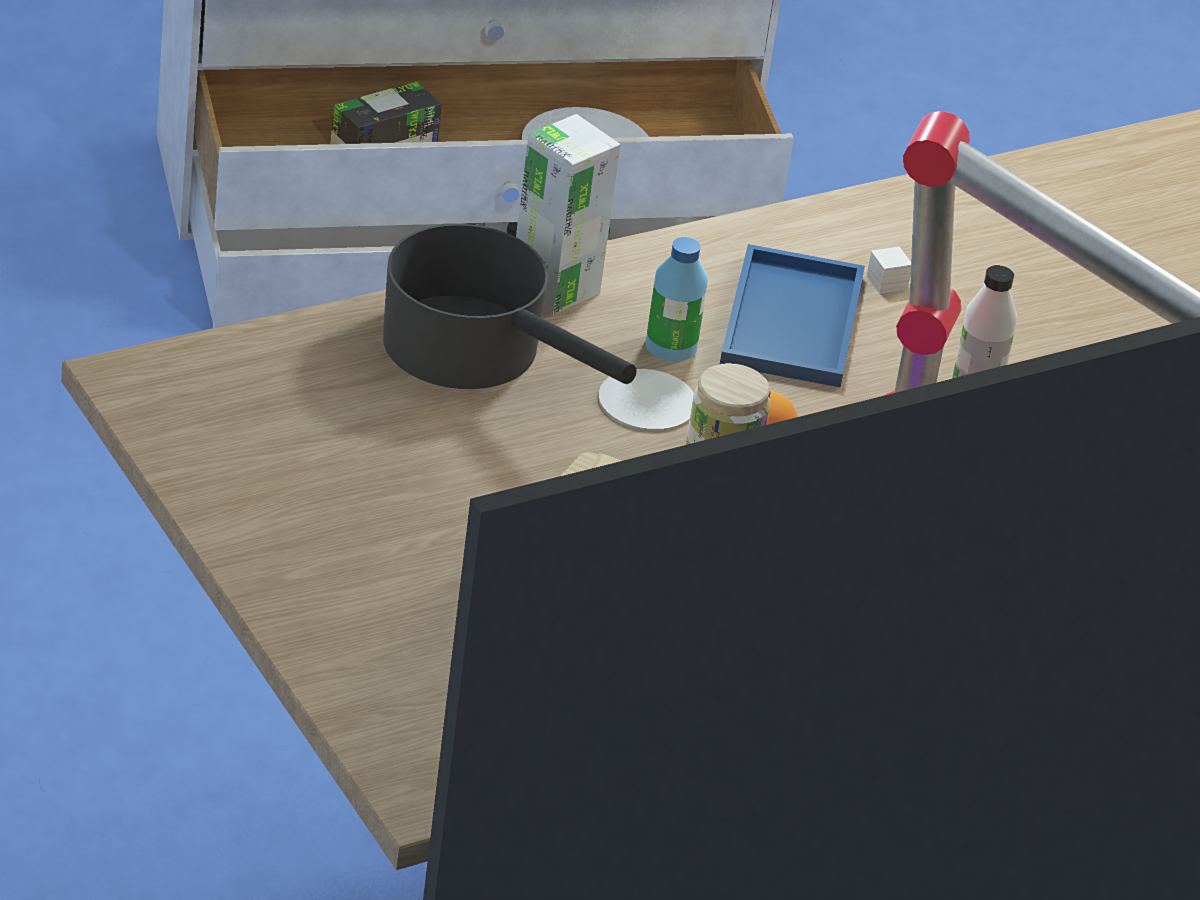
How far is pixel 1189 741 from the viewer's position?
411.7 cm

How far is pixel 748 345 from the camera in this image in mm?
4434

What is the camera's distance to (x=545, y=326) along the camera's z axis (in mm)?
4251

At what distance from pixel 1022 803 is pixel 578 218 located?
814 millimetres

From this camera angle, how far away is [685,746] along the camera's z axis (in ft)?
12.23

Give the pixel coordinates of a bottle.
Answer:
(677, 303)

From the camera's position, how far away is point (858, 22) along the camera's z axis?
656.5cm

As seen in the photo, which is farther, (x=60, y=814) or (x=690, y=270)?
(x=60, y=814)

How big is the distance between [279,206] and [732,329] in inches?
53.50

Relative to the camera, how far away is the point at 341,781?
3.85m

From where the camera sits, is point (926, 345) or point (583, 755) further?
point (926, 345)

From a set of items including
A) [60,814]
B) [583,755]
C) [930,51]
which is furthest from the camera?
[930,51]

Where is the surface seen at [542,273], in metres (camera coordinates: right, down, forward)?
(-0.061, -0.187, 4.352)

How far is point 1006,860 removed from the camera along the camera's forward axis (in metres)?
4.08

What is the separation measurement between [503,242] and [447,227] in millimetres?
62

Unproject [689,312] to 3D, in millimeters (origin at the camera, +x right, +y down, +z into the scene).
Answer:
(95, -146, 4364)

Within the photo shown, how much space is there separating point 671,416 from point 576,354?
15.4 centimetres

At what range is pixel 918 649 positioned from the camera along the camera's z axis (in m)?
3.81

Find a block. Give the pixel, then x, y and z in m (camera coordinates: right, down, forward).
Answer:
(889, 270), at (0.319, -0.198, 4.527)
